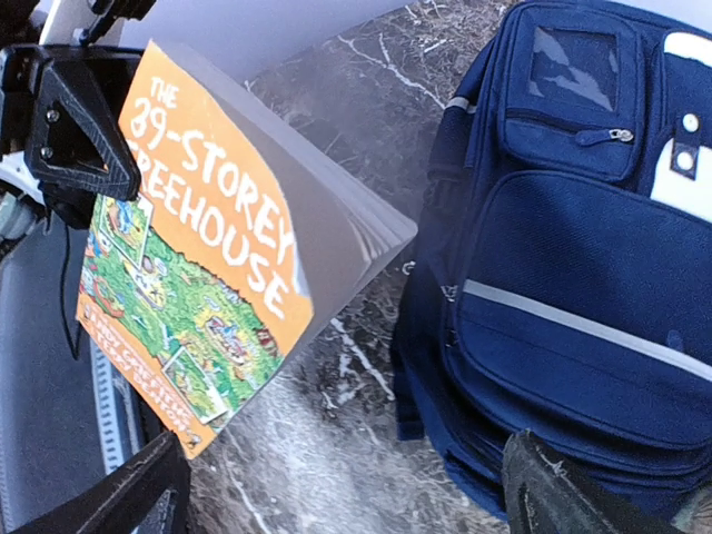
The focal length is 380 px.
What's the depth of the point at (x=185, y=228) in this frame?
143 mm
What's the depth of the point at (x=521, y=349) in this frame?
225 mm
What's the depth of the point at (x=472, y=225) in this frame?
274 mm
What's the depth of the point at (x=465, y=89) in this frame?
321 mm
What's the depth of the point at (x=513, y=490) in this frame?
88 mm
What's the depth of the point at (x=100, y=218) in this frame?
169 mm
